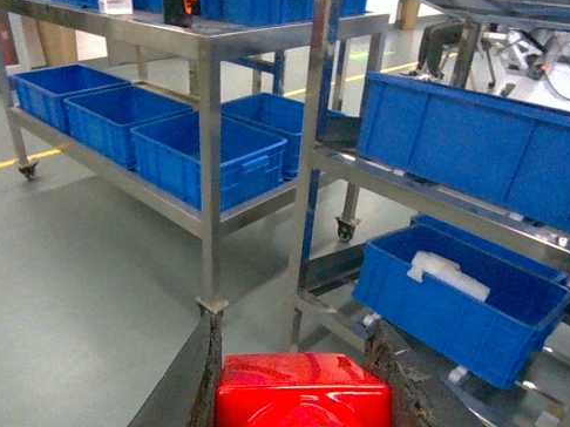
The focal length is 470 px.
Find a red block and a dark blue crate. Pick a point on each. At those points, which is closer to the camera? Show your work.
Red block: at (304, 420), depth ≈ 7.6 cm
Dark blue crate: at (536, 161), depth ≈ 78.6 cm
Depths: 7.6 < 78.6
Answer: red block
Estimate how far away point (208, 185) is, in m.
1.261
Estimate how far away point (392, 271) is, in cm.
115.7
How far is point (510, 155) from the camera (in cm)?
81.3
